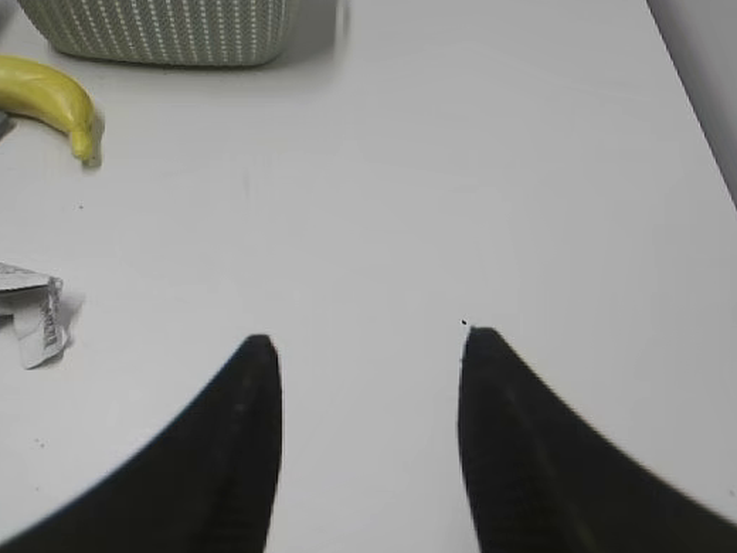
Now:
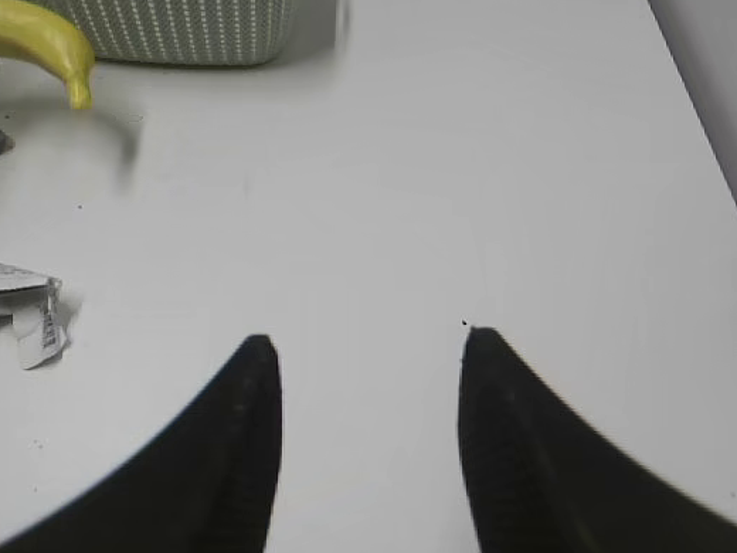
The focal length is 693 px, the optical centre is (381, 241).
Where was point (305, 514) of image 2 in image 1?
[305, 512]
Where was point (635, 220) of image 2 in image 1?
[634, 220]
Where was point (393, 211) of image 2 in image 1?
[392, 212]
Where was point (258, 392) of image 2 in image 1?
on the gripper
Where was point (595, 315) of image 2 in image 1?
[594, 315]
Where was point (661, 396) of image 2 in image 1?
[659, 395]
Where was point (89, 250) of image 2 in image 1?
[90, 250]
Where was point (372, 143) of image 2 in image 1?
[371, 144]
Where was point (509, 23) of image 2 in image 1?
[508, 24]
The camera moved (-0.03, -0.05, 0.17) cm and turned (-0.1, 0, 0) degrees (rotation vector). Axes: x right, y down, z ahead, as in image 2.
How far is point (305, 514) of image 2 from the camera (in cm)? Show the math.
In image 1: (305, 512)
Lens distortion: small
Corrected for the turn = (305, 512) rotated by (0.1, 0, 0) degrees = (305, 511)
Parallax in y = 511 - 514 = -3 px, too small to triangulate
Estimated depth ≈ 32.7 cm
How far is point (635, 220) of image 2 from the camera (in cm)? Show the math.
In image 1: (634, 220)
Lens distortion: small
Corrected for the turn = (634, 220) rotated by (0.1, 0, 0) degrees = (634, 219)
Parallax in x = 634 - 635 = -1 px, too small to triangulate
Estimated depth ≈ 45.0 cm
